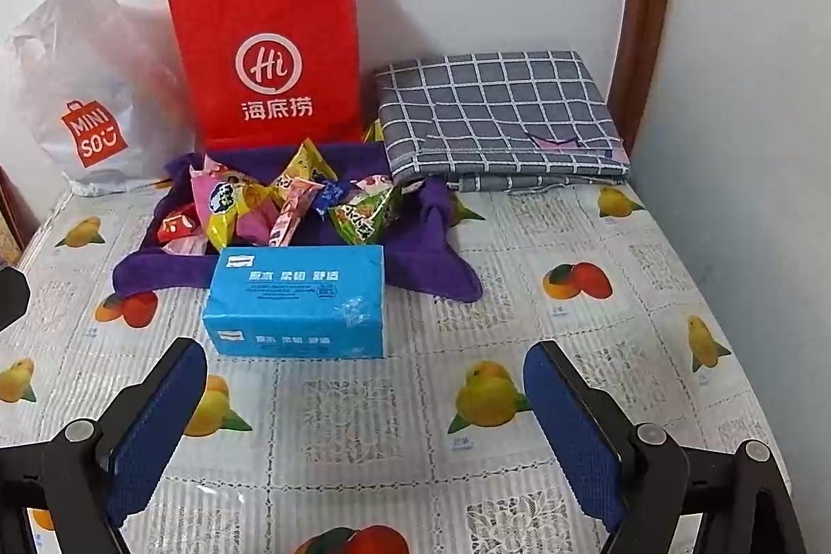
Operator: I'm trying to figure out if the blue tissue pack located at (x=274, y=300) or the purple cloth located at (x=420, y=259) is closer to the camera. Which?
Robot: blue tissue pack
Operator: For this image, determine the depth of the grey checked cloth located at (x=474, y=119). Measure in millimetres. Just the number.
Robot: 551
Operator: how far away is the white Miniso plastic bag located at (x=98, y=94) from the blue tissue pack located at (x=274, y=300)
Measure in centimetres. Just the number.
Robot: 37.3
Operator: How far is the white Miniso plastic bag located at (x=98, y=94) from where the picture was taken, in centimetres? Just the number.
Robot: 45.3
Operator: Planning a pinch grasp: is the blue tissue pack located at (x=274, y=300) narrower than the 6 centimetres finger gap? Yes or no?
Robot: No
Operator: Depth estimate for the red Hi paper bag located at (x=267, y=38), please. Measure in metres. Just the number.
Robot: 0.469
